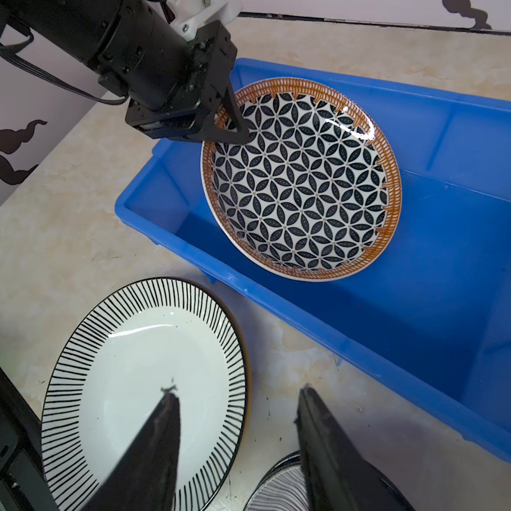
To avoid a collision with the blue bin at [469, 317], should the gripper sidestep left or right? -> left
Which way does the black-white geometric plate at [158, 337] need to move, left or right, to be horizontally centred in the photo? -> right
